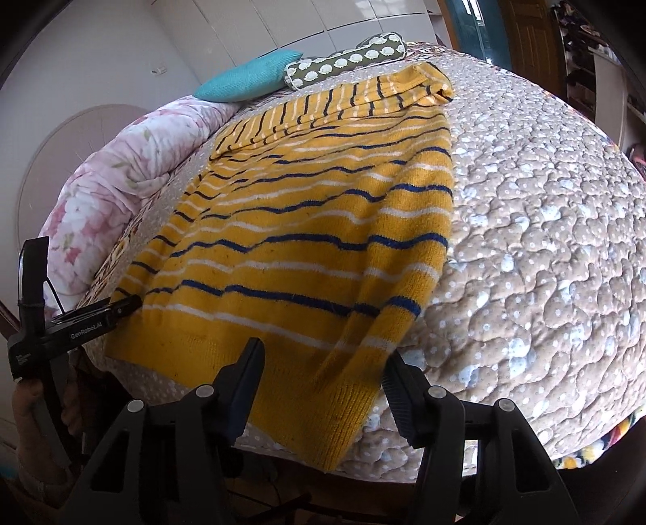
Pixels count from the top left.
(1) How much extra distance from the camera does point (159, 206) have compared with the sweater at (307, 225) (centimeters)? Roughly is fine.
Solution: Point (159, 206) sits 28 cm further back.
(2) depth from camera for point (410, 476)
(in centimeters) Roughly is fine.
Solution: Estimated at 10 cm.
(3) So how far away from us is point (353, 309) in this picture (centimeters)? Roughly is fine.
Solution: It's roughly 13 cm from the lens.
